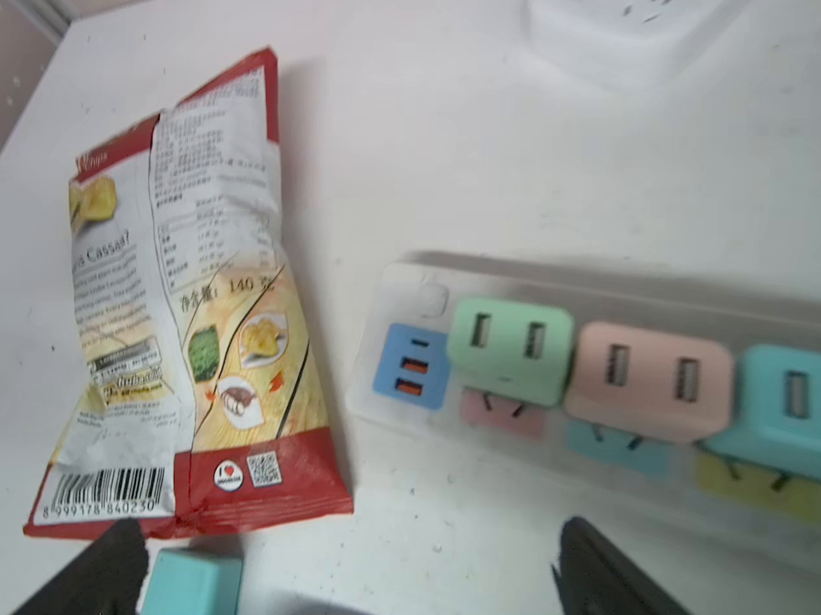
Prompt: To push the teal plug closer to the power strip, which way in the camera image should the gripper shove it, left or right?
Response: Right.

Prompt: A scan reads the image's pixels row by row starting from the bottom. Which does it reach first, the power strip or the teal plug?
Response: The teal plug.

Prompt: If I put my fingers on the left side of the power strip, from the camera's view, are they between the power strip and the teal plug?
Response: Yes.

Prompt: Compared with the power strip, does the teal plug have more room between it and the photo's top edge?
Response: Yes.

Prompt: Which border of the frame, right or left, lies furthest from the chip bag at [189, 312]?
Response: Right.

